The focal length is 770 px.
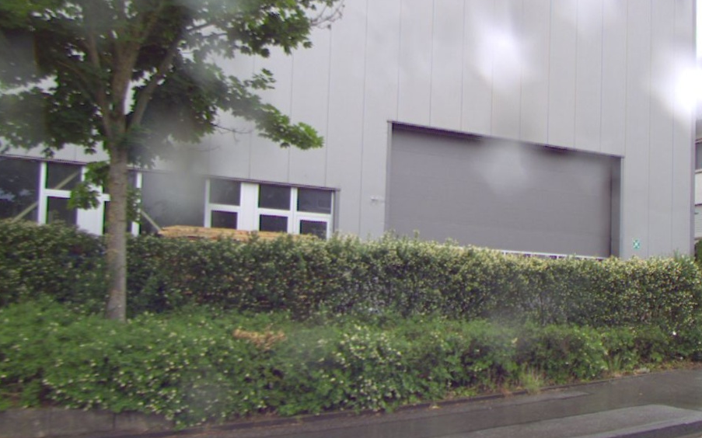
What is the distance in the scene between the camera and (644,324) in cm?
1113

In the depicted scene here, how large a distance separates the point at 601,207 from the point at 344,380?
18028 millimetres

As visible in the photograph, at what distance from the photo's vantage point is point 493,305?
414 inches

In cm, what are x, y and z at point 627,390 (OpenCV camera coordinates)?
(371, 221, 1009)

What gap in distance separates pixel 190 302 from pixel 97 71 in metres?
2.60

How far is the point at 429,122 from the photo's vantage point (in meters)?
21.2

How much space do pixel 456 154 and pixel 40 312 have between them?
15.8 metres

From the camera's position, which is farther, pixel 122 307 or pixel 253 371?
pixel 122 307

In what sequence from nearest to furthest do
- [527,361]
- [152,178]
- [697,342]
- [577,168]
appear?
[527,361], [697,342], [152,178], [577,168]

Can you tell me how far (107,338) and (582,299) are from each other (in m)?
6.77

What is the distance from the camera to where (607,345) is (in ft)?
31.8

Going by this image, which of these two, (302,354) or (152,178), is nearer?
(302,354)

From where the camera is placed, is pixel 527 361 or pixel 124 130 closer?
pixel 124 130

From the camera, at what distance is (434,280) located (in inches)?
405

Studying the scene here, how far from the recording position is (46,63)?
8.15 meters

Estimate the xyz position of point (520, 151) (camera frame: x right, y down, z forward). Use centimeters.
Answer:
(503, -189, 2275)

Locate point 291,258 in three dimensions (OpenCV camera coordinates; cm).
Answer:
(-73, 47, 949)

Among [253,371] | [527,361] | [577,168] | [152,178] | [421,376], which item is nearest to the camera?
[253,371]

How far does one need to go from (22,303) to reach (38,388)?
1.84 metres

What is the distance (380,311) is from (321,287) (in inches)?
31.5

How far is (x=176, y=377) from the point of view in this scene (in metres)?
7.02

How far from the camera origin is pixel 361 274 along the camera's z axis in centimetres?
981

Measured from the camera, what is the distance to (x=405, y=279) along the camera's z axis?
10044mm
